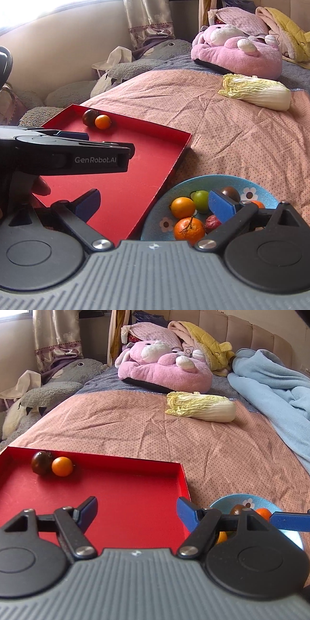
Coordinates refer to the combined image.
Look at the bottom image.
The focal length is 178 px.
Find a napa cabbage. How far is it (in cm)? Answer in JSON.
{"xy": [201, 408], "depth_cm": 45.2}
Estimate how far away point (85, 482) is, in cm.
27.7
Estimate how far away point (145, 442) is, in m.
0.380
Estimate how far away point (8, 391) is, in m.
0.959
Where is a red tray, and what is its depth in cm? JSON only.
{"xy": [110, 481], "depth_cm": 28.5}
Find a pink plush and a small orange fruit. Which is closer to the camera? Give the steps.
Pink plush: at (166, 367), depth ≈ 54.6 cm
Small orange fruit: at (62, 466), depth ≈ 26.9 cm
Comparison: 26.9 < 54.6
Closer to the camera: small orange fruit
